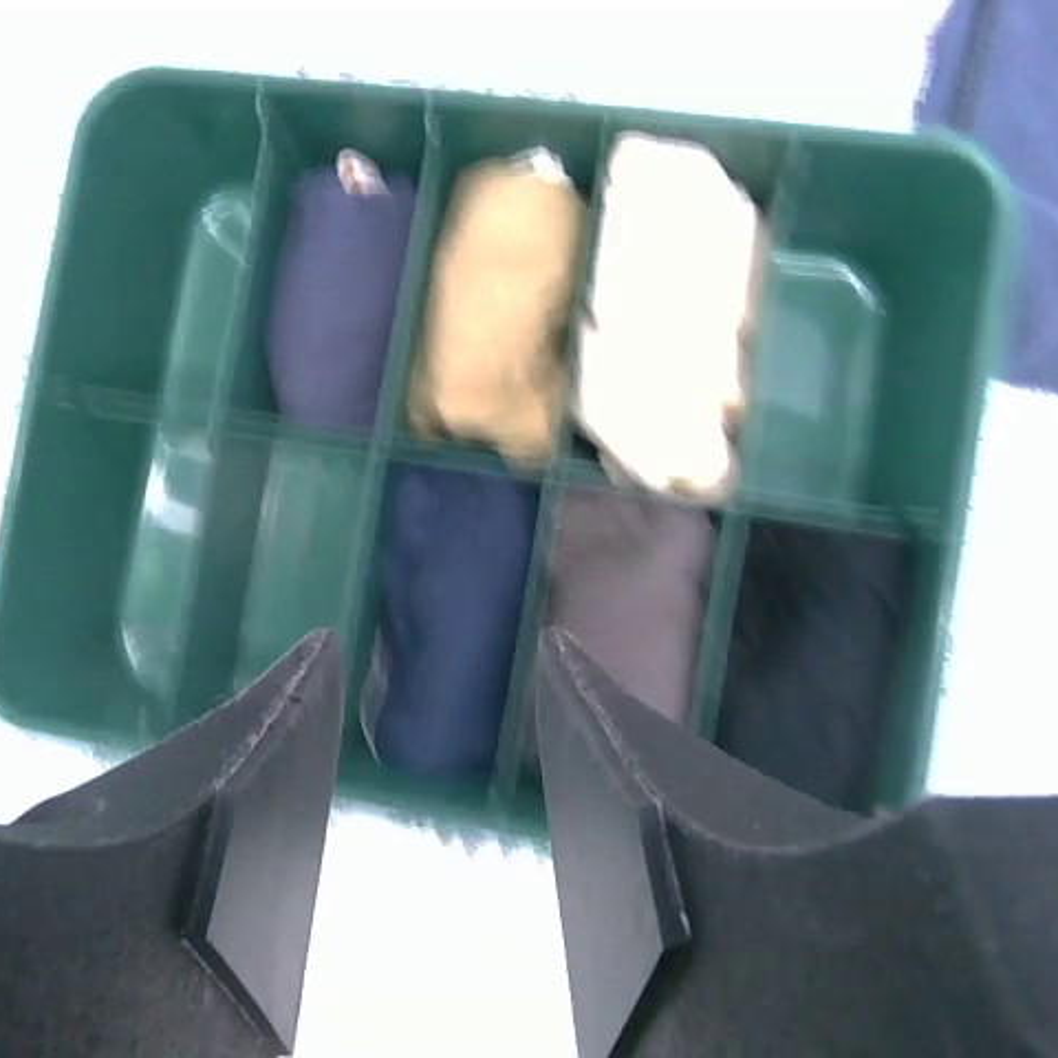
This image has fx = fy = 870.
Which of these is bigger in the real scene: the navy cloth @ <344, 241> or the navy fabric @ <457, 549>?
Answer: the navy fabric
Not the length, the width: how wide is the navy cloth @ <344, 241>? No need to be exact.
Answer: 4 centimetres
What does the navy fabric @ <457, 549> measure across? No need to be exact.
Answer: 5 centimetres
